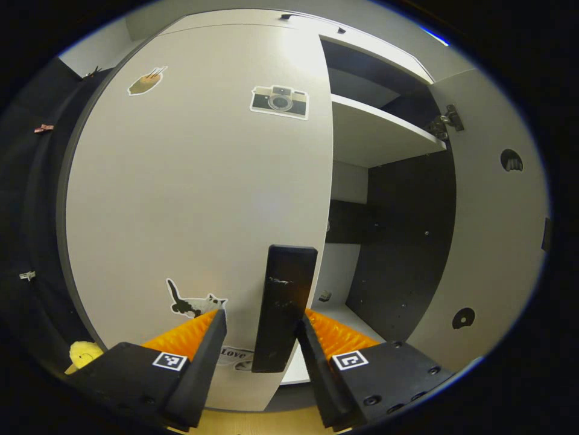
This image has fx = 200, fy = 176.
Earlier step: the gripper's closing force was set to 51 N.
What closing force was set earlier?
51 N
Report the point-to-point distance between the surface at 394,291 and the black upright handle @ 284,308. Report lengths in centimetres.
34.0 centimetres
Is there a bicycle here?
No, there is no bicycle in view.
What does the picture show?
A gripper with black and orange fingers is at the black handle of a pale, sticker-covered cabinet door, with open shelving to the right.
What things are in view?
Cabinet, doors, black handle, stickers, shelf, hinge, gripper, yellow fuzzy object
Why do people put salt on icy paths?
Salt lowers the freezing point of water, which helps the ice melt.
